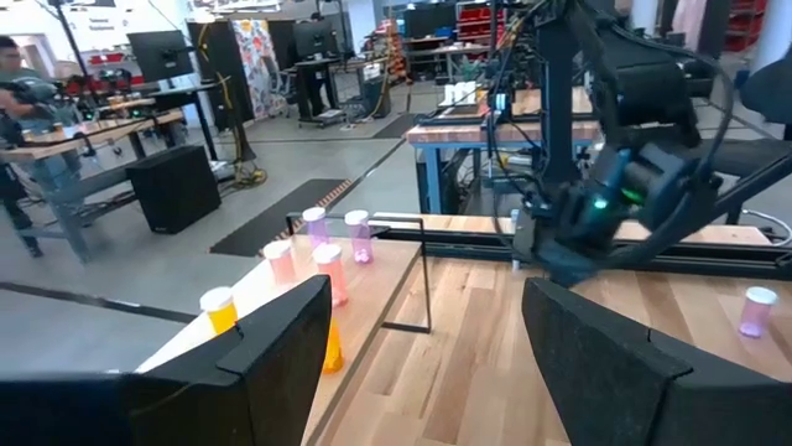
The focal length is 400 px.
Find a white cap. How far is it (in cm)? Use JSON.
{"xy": [218, 297], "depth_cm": 34.7}
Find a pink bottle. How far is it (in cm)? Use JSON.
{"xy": [355, 218], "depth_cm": 47.2}
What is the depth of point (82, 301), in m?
2.423
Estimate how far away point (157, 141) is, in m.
3.562
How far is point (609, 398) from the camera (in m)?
0.072
